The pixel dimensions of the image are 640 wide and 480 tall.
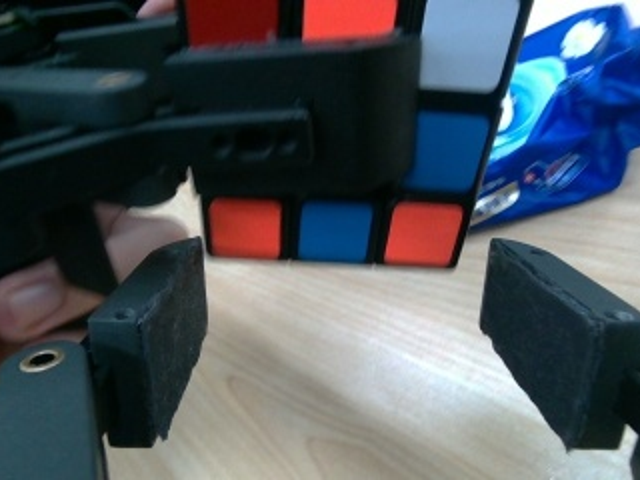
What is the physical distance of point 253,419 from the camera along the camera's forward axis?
0.197 meters

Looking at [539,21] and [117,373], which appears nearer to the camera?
[117,373]

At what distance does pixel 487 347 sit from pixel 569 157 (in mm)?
102

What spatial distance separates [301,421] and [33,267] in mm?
138

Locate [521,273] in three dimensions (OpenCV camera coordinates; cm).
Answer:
(4.9, 0.8, 10.6)

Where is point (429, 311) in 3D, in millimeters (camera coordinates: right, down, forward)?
(51, 33, 204)

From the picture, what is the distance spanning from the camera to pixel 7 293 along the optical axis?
0.077 metres

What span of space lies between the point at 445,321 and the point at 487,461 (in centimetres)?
6.1

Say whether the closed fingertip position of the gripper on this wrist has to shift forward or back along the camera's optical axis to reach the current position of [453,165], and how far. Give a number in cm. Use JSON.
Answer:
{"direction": "back", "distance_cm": 2.6}

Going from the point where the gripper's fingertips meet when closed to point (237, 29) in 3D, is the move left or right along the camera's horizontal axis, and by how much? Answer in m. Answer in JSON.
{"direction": "left", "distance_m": 0.017}

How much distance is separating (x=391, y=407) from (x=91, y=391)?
0.133 meters

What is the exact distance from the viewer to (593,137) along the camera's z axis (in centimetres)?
20.6

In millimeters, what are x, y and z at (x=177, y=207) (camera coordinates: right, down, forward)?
(-128, -30, 387)

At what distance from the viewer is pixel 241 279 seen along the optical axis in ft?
0.906

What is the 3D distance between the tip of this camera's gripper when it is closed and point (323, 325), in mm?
116

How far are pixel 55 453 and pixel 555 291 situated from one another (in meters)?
0.096

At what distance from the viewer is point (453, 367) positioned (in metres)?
0.179

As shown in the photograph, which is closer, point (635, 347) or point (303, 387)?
point (635, 347)

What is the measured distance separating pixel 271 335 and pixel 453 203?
161mm

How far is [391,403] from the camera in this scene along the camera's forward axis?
17.8cm

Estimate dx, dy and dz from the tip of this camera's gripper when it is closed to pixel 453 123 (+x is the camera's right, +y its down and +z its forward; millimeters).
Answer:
(19, -28, -31)

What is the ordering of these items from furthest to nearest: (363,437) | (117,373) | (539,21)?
(539,21) > (363,437) > (117,373)

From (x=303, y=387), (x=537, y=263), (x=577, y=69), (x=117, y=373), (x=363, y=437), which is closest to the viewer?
(x=117, y=373)

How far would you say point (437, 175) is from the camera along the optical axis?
0.288 feet

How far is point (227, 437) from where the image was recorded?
195 millimetres

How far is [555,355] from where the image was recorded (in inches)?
3.67

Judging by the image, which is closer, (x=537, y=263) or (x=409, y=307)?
(x=537, y=263)
